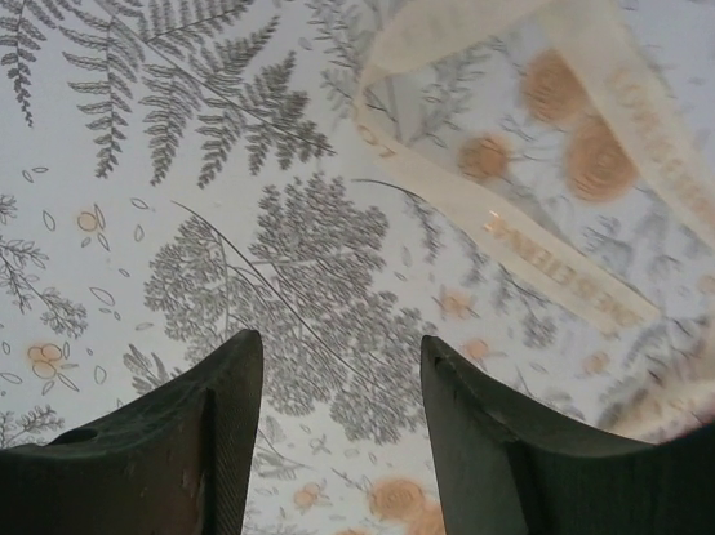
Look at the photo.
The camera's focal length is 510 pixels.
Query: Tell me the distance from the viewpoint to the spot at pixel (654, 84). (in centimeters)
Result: The camera is 22 centimeters from the spot at pixel (654, 84).
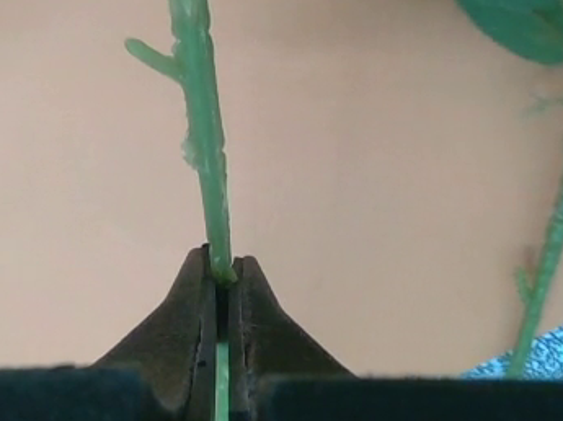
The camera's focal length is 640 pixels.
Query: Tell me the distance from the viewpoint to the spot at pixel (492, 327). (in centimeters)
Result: The camera is 22 centimeters from the spot at pixel (492, 327).
